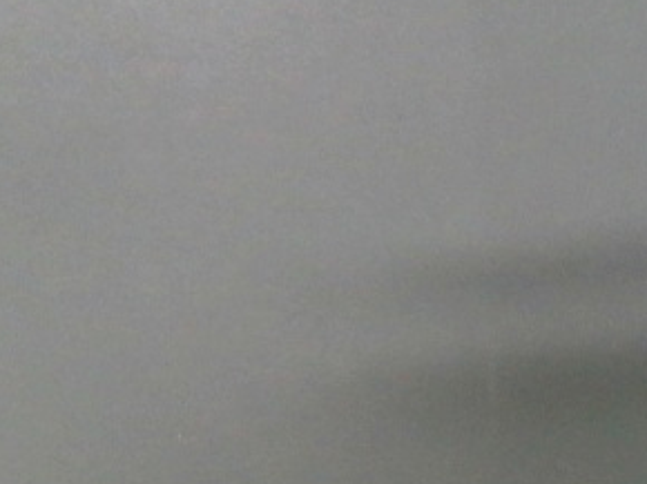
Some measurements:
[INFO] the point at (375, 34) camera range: 54.4cm
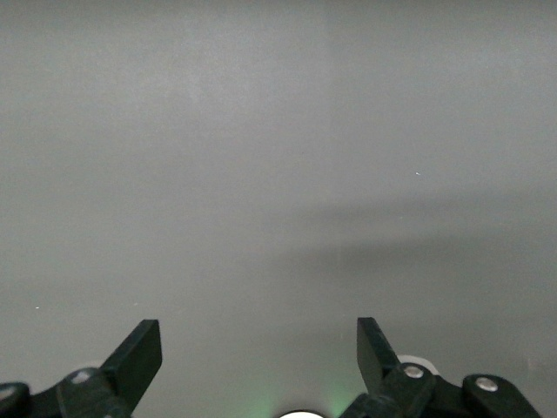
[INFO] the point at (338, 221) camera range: 57.9cm
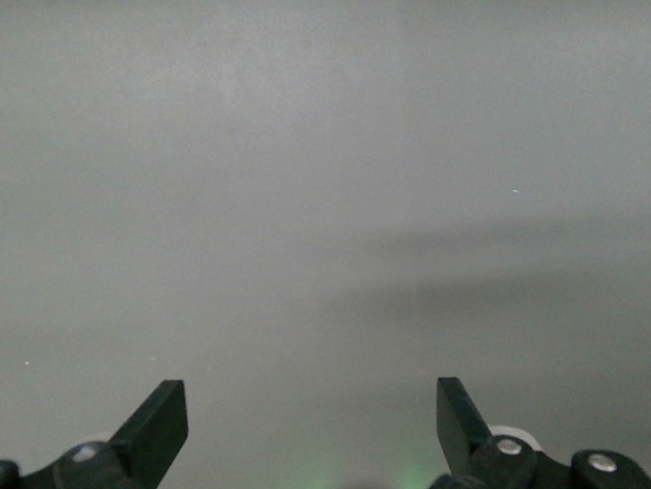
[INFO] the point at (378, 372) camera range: 62.0cm
